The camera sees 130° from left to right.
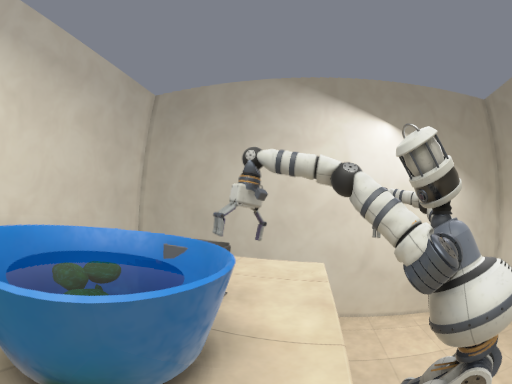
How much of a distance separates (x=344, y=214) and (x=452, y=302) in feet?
5.956

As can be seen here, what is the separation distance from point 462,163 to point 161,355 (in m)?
2.968

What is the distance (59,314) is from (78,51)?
2559 mm

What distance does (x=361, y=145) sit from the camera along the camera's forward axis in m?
2.112

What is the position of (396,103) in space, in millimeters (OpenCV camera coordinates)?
(1562, -984, 2049)

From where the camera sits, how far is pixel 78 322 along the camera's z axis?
12.5 centimetres

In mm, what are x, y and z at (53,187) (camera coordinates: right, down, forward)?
(-1801, -40, 1445)

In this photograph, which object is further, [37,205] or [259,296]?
[37,205]

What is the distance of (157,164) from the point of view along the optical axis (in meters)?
2.654

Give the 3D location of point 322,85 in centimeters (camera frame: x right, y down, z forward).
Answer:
(74.3, -119.1, 226.5)

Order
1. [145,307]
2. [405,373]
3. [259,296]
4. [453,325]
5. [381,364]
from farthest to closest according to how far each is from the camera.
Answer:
1. [381,364]
2. [405,373]
3. [259,296]
4. [453,325]
5. [145,307]

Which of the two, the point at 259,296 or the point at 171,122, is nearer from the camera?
the point at 259,296

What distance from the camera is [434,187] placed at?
1.494ft

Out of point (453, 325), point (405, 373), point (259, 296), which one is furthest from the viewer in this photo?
point (405, 373)

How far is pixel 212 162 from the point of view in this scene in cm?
247.1

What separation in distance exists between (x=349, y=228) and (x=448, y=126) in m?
1.727

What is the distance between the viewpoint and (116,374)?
0.501ft

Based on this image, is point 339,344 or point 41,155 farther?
point 41,155

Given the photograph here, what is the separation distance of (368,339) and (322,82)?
2615 mm

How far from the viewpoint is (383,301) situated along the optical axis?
189.2 centimetres

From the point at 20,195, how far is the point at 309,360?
214.9cm

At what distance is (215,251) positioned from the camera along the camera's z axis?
47.5cm

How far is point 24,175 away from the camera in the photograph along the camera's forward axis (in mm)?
1139
